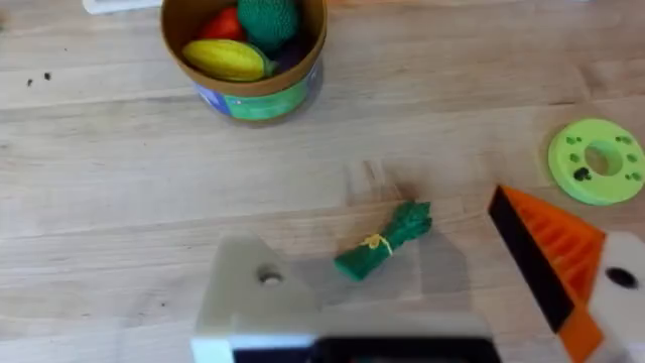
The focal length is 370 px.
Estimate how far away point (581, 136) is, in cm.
36.7
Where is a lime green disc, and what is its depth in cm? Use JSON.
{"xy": [597, 159], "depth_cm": 37.6}
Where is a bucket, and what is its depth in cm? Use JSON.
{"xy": [254, 102], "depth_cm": 31.8}
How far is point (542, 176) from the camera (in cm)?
37.5
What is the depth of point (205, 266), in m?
0.343
